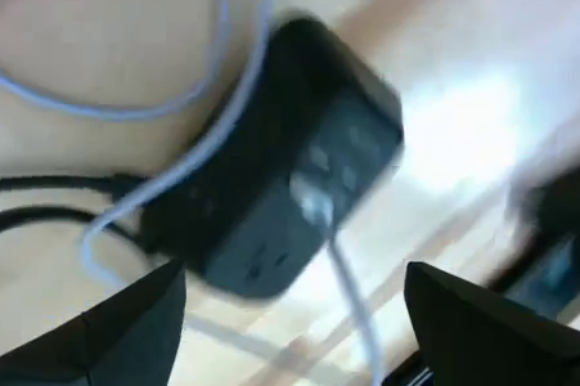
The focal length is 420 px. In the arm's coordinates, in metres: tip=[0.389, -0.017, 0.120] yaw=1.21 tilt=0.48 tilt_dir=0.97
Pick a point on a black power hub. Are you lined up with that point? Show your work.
Black power hub: at (318, 129)
Going straight down, the gripper lands at: (186, 156)
Error right in the picture: about 0.046 m
Error up in the picture: about 0.017 m
Picture right, in the arm's axes = (cos(yaw), sin(yaw)) = (cos(1.21), sin(1.21)) = (0.353, 0.936)
Picture up, in the arm's axes = (-sin(yaw), cos(yaw)) = (-0.936, 0.353)
Move = error right * picture right + error up * picture up = 0.046 * (0.353, 0.936) + 0.017 * (-0.936, 0.353) = (0.000, 0.049) m
Target = tip + move = (0.389, -0.017) + (0.000, 0.049) = (0.389, 0.032) m
Distance to move = sqrt(0.000^2 + 0.049^2) = 0.049 m
Lined up (within 0.02 m)? 0.049 >= 0.02, so no
